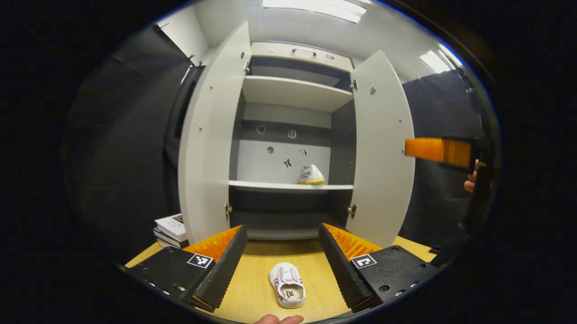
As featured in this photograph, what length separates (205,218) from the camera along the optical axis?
250mm

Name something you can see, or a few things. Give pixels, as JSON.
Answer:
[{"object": "wooden floor", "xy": [252, 288]}]

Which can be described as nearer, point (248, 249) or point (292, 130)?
point (248, 249)

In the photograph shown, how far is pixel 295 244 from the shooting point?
0.548 m

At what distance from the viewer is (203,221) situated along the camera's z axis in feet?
0.786

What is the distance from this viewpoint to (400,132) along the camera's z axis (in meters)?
0.290

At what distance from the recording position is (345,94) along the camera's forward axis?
0.519 meters

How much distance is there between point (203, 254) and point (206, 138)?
0.249 meters

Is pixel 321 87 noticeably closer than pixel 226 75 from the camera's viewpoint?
No

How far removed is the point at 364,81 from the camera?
1.365 ft

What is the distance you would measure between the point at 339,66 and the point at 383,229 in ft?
2.496

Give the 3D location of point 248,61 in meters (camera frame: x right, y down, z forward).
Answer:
(-0.163, -0.484, 0.442)

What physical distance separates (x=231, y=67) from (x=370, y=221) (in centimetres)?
66.5

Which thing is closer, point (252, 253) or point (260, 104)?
point (252, 253)

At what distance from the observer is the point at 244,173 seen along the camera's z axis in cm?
70.4

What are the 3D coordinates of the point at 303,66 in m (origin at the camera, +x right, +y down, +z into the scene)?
(0.074, -0.520, 0.537)

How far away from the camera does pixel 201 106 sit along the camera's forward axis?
0.207m

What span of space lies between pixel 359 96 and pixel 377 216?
50.1 centimetres
